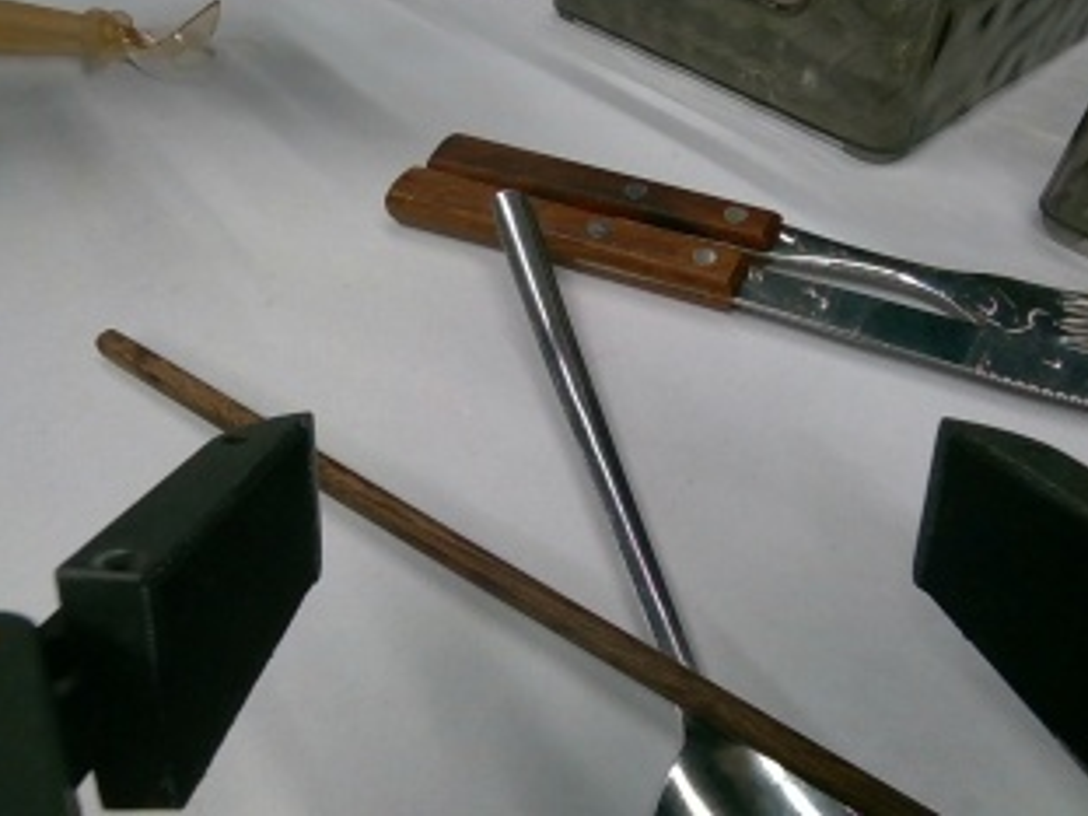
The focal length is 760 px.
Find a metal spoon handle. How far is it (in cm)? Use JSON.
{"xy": [523, 246], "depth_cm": 18.8}
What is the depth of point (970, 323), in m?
0.167
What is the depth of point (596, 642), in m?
0.130
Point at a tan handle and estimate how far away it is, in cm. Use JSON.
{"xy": [620, 194], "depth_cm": 19.5}
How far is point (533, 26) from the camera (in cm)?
28.2
